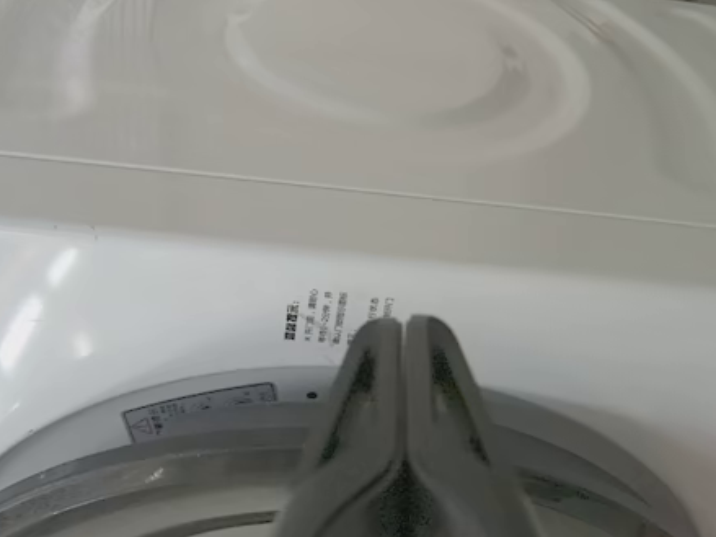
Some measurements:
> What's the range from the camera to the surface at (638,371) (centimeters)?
37.7 cm
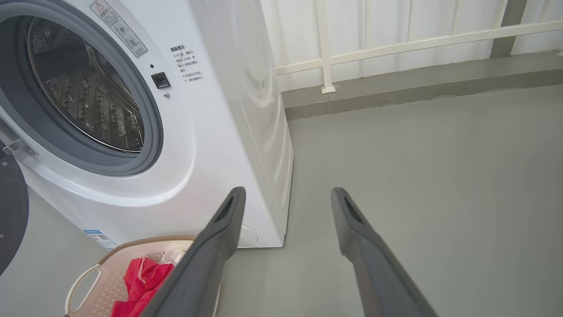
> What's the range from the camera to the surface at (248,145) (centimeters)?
40.1 cm
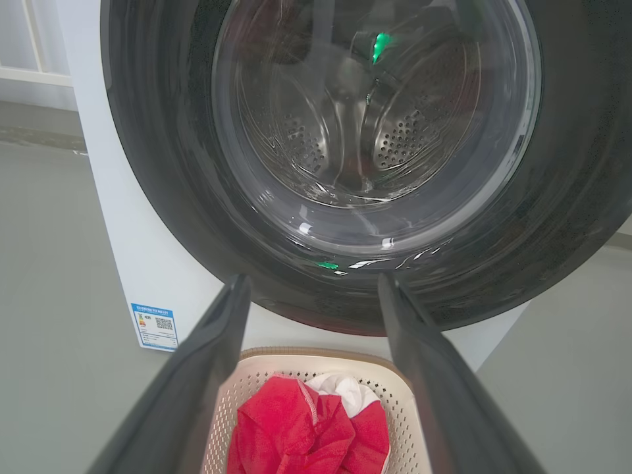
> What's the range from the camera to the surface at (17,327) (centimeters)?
60.2 cm
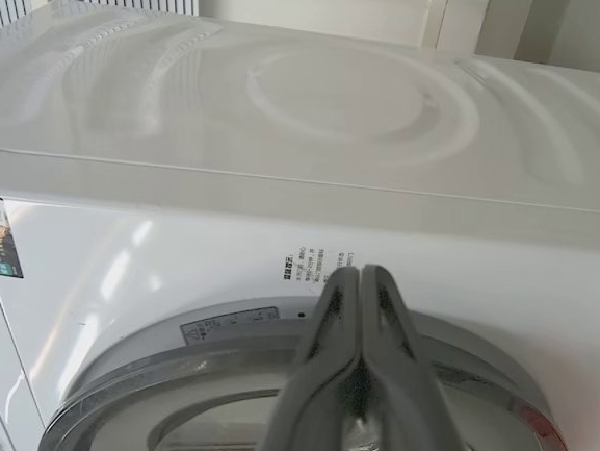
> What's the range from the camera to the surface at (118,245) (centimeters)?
33.5 cm
